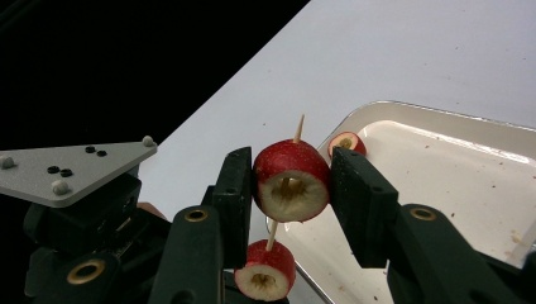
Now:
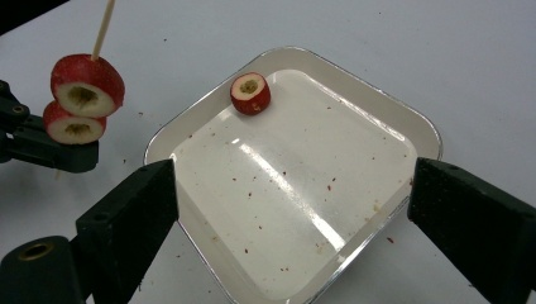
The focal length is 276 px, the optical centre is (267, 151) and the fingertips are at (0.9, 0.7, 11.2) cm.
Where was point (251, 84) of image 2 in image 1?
[345, 142]
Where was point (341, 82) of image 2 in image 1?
[434, 121]
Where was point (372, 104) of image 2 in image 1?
[474, 133]
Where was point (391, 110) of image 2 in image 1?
[499, 134]
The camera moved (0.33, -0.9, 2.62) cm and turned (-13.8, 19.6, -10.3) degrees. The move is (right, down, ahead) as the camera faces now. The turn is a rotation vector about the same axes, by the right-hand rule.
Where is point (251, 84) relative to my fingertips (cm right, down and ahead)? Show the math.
In image 1: (345, 142)
Lens distortion: small
With the camera's turn undone = (345, 142) rotated by (13.8, -19.6, 10.3) degrees = (256, 81)
Parallax in x = 256 - 251 = 5 px, too small to triangulate
Depth ≈ 20.7 cm
Right of the camera = (x - centre x) × depth / focal length = (251 - 267) × 20.7 / 276 = -1.2 cm
Down from the camera = (y - centre y) × depth / focal length = (84 - 151) × 20.7 / 276 = -5.0 cm
Offset = (right, down, depth) - fingertips = (-1.2, -5.0, 20.7) - (0.9, 0.7, 11.2) = (-2.1, -5.7, 9.5) cm
Between the fingers? no
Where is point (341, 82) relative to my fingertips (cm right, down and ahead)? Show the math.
In image 1: (434, 121)
Lens distortion: small
With the camera's turn undone = (434, 121) rotated by (13.8, -19.6, 10.3) degrees = (336, 80)
Parallax in x = 336 - 341 = -5 px, too small to triangulate
Depth ≈ 19.9 cm
Right of the camera = (x - centre x) × depth / focal length = (341 - 267) × 19.9 / 276 = 5.3 cm
Down from the camera = (y - centre y) × depth / focal length = (82 - 151) × 19.9 / 276 = -5.0 cm
Offset = (right, down, depth) - fingertips = (5.3, -5.0, 19.9) - (0.9, 0.7, 11.2) = (4.4, -5.7, 8.7) cm
Between the fingers? no
